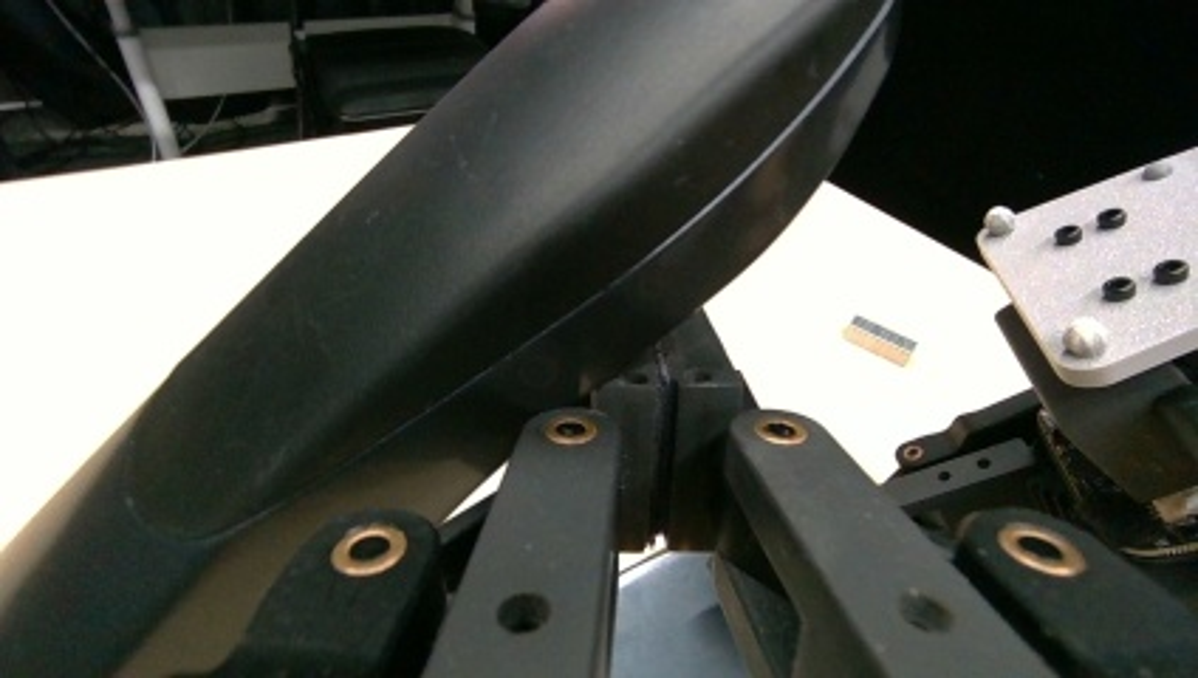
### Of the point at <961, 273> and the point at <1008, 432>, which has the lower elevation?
The point at <961, 273>.

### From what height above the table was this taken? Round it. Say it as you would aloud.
Twenty centimetres.

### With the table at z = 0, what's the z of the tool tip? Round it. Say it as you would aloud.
Thirteen centimetres.

